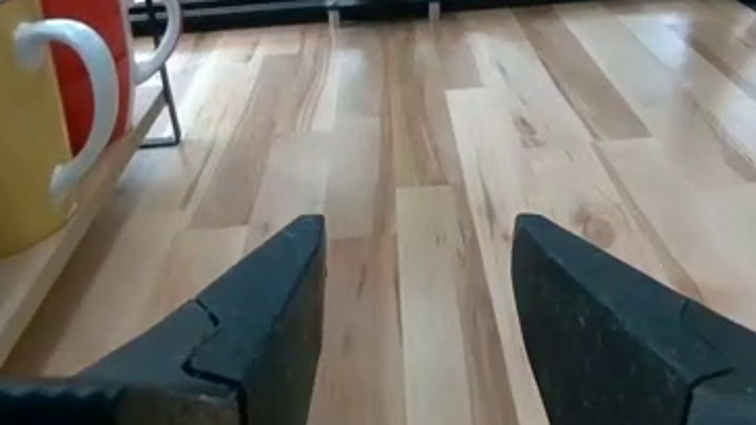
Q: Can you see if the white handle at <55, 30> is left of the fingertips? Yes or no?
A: yes
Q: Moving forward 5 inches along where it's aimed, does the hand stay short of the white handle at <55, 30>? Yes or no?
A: yes
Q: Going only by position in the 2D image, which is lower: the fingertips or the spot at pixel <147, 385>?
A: the spot at pixel <147, 385>
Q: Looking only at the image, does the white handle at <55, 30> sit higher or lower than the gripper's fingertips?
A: higher
